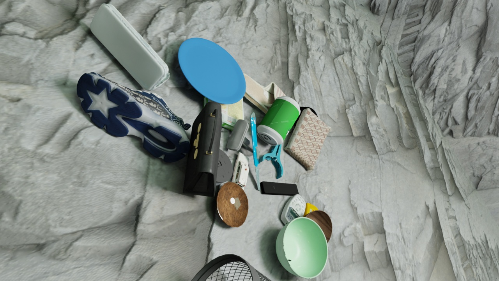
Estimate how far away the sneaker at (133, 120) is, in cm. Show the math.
Opposite edges: (76, 87), (189, 143)
Physical size parallel to the image plane ≈ 28.3 cm
Size in pixels = √((189 - 76)² + (143 - 87)²) = 126 px
Focal length ≈ 360 px
Distance from the camera = focal length × physical size / size in pixels = 360 × 28.3 / 126 = 80.9 cm
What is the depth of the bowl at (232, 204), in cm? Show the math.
Opposite edges: (232, 182), (232, 227)
Physical size parallel to the image plane ≈ 11.1 cm
Size in pixels = 227 - 182 = 45 px
Distance from the camera = focal length × physical size / size in pixels = 360 × 11.1 / 45 = 88.8 cm
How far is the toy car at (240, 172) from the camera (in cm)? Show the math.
Opposite edges: (243, 154), (237, 184)
Physical size parallel to the image plane ≈ 8.2 cm
Size in pixels = √((243 - 237)² + (184 - 154)²) = 31 px
Distance from the camera = focal length × physical size / size in pixels = 360 × 8.2 / 31 = 95.2 cm
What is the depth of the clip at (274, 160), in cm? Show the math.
Opposite edges: (277, 144), (277, 178)
Physical size parallel to the image plane ≈ 10.1 cm
Size in pixels = 178 - 144 = 34 px
Distance from the camera = focal length × physical size / size in pixels = 360 × 10.1 / 34 = 106.9 cm
